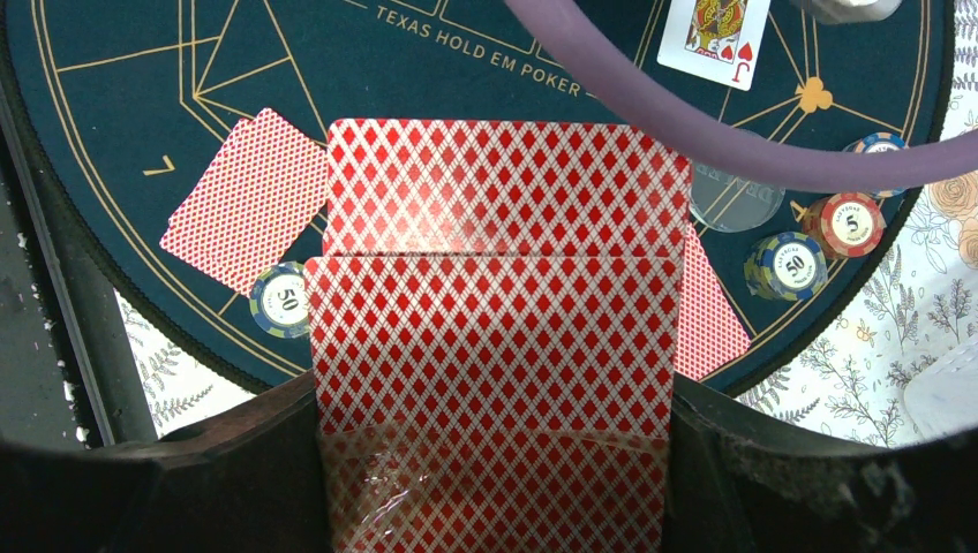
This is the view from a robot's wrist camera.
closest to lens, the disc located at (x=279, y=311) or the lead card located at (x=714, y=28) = disc
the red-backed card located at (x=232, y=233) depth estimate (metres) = 0.285
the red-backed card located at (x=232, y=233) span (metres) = 0.096
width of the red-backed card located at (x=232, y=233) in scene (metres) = 0.063
